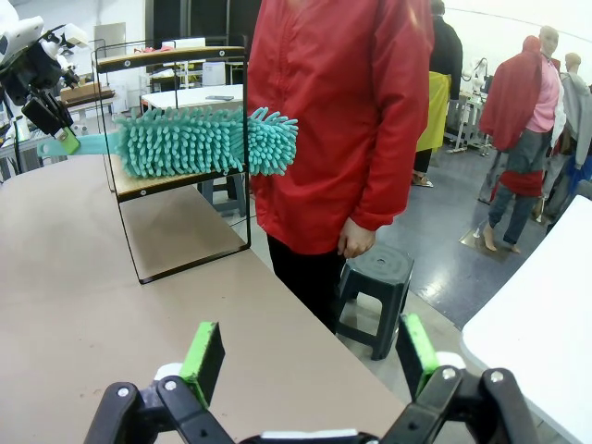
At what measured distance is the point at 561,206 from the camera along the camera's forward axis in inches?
95.12

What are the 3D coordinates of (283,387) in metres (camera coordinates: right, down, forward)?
(-0.015, 0.184, 0.367)

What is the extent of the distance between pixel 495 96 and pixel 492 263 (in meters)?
1.145

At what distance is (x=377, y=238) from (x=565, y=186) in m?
1.974

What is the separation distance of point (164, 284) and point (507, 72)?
2.267m

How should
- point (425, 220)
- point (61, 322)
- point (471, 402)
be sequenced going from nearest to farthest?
point (471, 402) < point (61, 322) < point (425, 220)

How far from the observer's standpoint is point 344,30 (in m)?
0.519

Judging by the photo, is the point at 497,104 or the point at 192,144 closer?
the point at 192,144

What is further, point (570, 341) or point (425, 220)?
point (425, 220)

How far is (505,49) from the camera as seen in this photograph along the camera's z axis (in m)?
4.294

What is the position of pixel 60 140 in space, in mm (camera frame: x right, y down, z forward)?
(-340, -133, 383)

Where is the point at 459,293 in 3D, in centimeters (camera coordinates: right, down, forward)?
(96.2, 36.4, 179.0)

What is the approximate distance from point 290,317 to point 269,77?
1.676 feet

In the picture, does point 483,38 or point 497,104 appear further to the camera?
point 483,38

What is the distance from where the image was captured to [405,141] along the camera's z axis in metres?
0.566

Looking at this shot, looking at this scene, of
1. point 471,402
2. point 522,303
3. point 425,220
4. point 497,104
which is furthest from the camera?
point 425,220

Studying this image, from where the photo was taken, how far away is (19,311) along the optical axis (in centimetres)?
40.5

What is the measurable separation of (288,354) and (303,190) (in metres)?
0.364

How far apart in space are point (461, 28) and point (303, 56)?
236.52 inches

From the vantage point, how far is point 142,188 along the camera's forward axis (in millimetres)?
431

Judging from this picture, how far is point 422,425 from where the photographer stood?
71 millimetres

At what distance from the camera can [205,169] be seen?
18.68 inches

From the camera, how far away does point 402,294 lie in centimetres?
129.4
